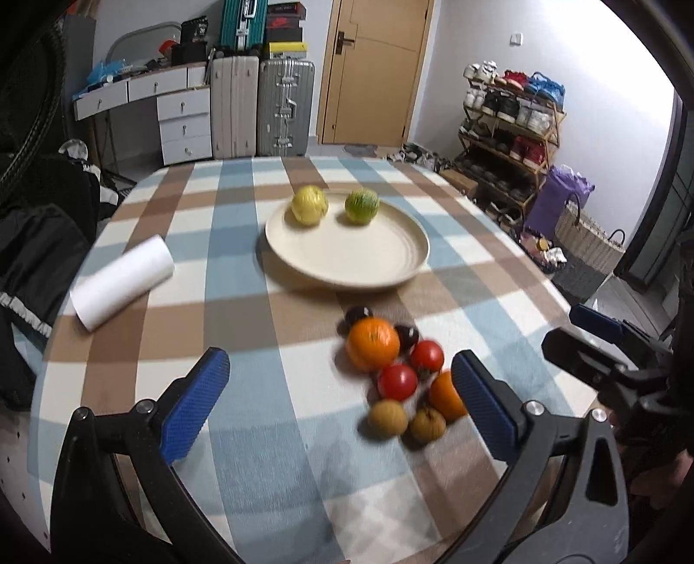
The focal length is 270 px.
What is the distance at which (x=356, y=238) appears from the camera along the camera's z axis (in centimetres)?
34.3

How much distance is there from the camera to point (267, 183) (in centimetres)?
44.9

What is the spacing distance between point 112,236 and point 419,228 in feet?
1.488

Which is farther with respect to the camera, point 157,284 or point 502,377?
point 157,284

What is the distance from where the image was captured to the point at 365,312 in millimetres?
230

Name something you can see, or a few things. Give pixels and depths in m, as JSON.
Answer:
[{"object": "round cream plate", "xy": [347, 264], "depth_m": 0.304}, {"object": "white roll", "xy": [123, 282], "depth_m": 0.200}, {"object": "green fruit", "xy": [362, 206], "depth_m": 0.343}, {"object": "checked tablecloth", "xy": [243, 242], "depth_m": 0.314}, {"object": "yellow fruit", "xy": [309, 204], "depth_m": 0.322}]

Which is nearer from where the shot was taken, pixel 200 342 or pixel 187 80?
pixel 200 342

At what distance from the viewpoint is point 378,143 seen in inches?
94.65

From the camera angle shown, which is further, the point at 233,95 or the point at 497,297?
the point at 233,95

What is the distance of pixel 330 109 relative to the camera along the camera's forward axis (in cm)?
202.2

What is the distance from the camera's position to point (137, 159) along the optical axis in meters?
1.569

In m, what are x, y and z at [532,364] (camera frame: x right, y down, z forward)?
(0.212, 0.101, 0.223)

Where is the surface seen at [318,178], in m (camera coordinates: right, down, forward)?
(-0.040, -0.178, 0.484)

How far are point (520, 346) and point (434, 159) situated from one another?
1997 mm

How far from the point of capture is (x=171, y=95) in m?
1.101

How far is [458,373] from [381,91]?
8.518ft

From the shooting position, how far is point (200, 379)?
7.8cm

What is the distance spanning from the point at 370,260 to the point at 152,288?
255mm
